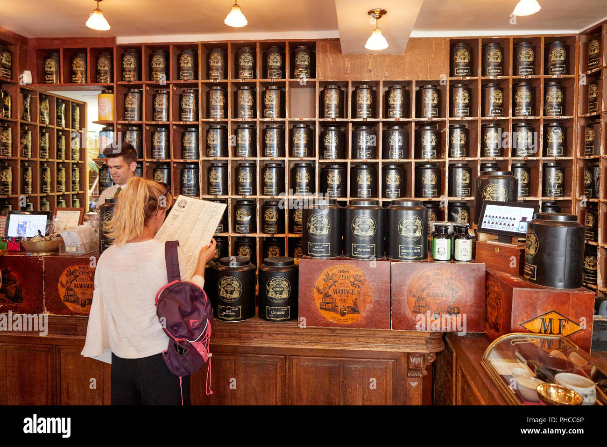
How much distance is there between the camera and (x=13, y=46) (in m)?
3.52

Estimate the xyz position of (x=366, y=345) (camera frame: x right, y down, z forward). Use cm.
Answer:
(25, 49, 162)

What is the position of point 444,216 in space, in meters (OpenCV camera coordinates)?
(1.12, -0.06, 3.18)

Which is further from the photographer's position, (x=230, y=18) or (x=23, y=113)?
(x=23, y=113)

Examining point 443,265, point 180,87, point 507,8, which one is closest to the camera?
point 443,265

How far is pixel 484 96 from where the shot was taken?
3229mm

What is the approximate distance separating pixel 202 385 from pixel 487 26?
3369 millimetres

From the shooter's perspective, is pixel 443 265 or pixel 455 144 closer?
pixel 443 265

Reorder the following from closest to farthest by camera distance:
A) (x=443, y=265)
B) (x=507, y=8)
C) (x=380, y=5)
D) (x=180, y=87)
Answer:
(x=443, y=265) → (x=380, y=5) → (x=507, y=8) → (x=180, y=87)

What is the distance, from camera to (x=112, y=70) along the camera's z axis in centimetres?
353

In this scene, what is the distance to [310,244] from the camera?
64.5 inches

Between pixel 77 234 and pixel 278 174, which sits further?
pixel 278 174

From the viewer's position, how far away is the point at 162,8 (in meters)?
2.96

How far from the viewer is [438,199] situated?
317cm

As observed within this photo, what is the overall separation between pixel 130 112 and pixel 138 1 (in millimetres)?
920

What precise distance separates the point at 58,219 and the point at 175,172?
1.63 metres

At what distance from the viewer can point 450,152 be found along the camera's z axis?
3.21 m

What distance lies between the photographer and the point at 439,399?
5.72ft

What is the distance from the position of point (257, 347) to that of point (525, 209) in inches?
47.8

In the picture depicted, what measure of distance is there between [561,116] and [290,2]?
7.50 feet

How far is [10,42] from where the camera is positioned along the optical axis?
3426 mm

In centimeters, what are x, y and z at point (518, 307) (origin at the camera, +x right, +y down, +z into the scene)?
(73, 28, 136)

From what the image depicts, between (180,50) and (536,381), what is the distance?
3558mm
